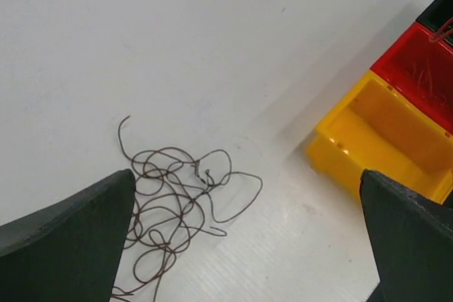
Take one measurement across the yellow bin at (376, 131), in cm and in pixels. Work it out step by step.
Actual size ≈ 17.9 cm
Edge pixels: (332, 110), (443, 201)
Size in the image = √((443 − 332)² + (201 − 110)²) = 144 px
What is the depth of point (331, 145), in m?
0.444
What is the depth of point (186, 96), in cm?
51.7
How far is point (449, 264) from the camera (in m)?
0.083
